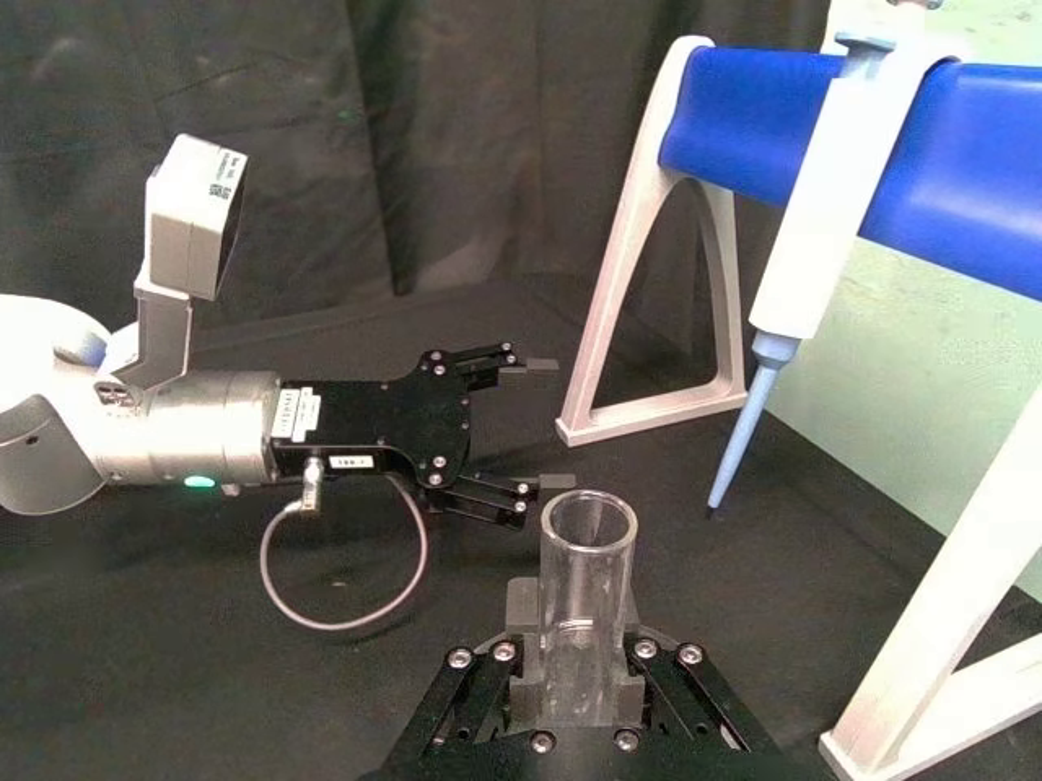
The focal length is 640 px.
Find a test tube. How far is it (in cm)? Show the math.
Position in the image: (588, 524)
Edge pixels: (540, 606), (624, 611)
Size in the image = √((624 - 540)² + (611 - 606)²) = 84 px
True size ≈ 1.8 cm
Depth = focal length · true size / size in the image = 640 · 1.8 / 84 = 13.7 cm
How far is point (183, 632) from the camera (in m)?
0.35
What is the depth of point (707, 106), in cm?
36.1
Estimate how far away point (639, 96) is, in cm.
71.2
